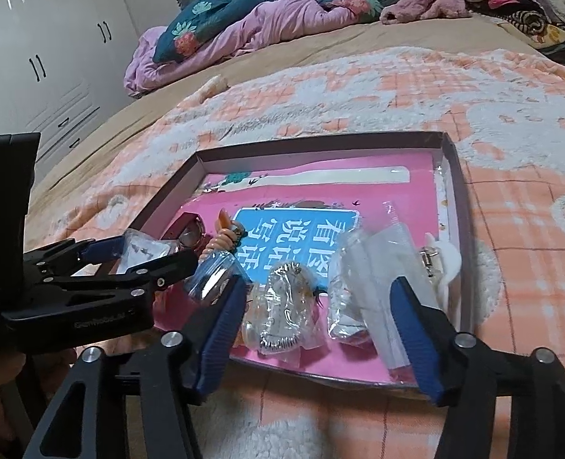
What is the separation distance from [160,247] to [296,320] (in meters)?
0.110

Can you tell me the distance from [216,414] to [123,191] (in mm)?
373

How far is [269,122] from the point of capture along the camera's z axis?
1.461 ft

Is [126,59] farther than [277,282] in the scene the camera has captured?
Yes

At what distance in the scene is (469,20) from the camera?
80.4 cm

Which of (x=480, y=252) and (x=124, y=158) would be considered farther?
(x=124, y=158)

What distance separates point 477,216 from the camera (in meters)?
0.193

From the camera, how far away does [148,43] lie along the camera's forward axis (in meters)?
1.399

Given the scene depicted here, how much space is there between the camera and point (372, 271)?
0.142 meters

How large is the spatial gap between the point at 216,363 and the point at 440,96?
0.453m

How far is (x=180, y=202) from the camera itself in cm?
34.5

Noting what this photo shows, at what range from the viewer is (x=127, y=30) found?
2.076 m

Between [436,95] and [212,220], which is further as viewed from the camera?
[436,95]

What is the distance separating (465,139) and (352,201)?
16.1cm

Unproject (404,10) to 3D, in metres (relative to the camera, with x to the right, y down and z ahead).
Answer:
(0.512, -0.972, 0.939)

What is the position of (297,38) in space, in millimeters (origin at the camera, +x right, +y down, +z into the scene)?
(50, -927, 1203)

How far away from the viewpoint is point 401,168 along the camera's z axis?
0.266 meters

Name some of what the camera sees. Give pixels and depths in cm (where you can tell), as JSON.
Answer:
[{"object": "white hair clip", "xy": [444, 263], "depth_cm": 14.5}, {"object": "bagged silver bracelet", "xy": [281, 310]}]
